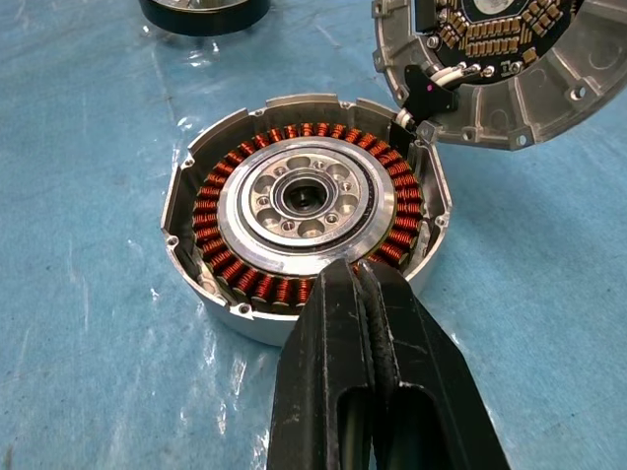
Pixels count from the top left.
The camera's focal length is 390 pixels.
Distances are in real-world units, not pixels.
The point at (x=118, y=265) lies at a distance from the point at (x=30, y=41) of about 20cm.
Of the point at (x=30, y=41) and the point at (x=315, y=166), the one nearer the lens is the point at (x=315, y=166).
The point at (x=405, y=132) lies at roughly 14cm from the camera.
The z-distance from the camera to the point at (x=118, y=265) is 15cm.
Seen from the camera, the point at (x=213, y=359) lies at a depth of 13cm.
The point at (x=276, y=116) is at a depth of 15cm.
